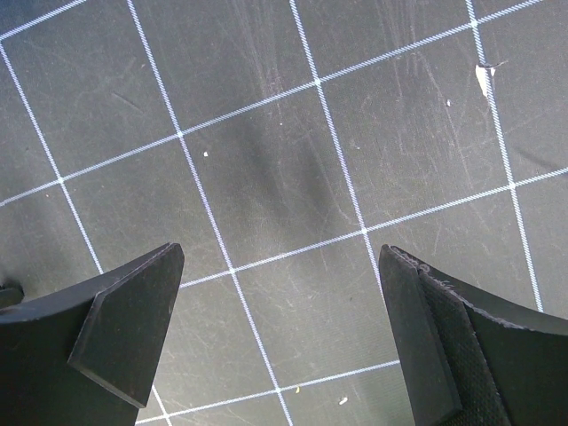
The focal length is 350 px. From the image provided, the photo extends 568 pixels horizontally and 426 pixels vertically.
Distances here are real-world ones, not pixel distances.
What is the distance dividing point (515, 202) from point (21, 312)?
27.1cm

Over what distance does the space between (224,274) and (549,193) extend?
238 mm

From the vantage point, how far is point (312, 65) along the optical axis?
9.17 inches

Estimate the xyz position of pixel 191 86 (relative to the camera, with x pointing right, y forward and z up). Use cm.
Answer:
(-6.6, 24.4, 8.9)

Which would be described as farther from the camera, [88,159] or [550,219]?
[88,159]

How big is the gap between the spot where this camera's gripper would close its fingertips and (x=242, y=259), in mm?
121

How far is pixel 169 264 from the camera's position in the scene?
5.28 inches

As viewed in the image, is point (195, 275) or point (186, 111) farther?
point (195, 275)

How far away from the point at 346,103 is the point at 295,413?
249 mm

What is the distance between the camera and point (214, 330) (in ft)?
0.919

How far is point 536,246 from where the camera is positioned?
242 mm

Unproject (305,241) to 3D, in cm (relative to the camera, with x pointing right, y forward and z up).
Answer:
(1.5, 25.8, -2.2)

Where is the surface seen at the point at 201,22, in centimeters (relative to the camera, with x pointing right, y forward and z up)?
(-5.7, 23.5, 12.9)

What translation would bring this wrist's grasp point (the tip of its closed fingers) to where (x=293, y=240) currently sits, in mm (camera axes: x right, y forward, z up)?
(9, 109, -3)

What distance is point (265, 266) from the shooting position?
26.5cm

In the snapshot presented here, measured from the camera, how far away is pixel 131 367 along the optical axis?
0.104 m

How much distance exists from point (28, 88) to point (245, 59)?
16.5 cm

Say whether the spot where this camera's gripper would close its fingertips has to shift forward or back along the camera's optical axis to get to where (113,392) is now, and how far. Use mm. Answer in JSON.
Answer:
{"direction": "back", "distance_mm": 57}

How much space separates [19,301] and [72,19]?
0.230 metres

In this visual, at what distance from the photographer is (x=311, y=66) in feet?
0.765

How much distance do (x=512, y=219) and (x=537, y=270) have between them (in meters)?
0.042

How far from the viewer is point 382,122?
235 millimetres

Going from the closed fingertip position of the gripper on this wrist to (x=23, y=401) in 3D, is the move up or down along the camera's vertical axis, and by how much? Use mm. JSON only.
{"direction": "down", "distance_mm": 18}

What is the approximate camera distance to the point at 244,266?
26.6cm

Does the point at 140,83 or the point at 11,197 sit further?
the point at 11,197
